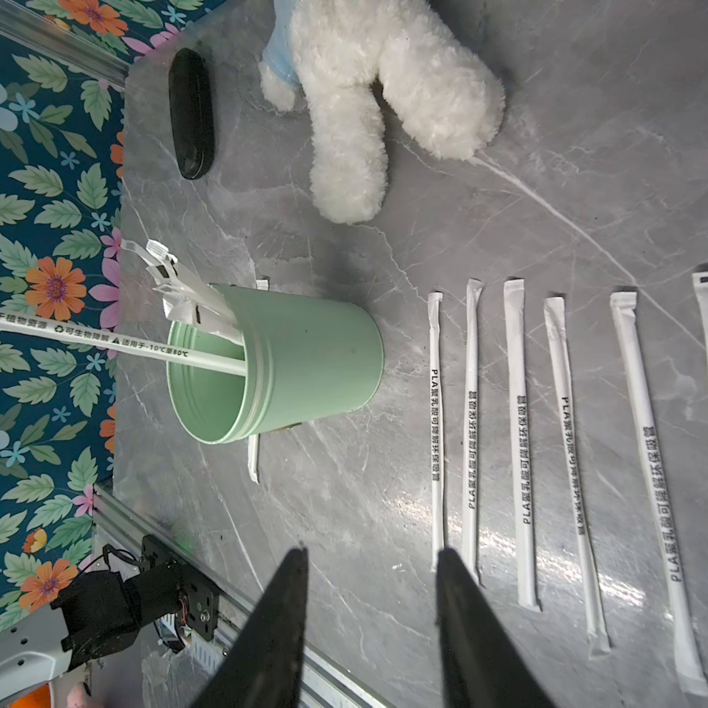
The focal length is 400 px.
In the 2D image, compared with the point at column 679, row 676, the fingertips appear higher.
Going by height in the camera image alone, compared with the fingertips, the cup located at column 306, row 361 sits higher.
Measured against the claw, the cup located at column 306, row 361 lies left.
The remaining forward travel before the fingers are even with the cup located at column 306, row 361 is 0.199 m.
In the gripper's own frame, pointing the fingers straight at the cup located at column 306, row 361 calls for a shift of 0.041 m left and 0.055 m down.
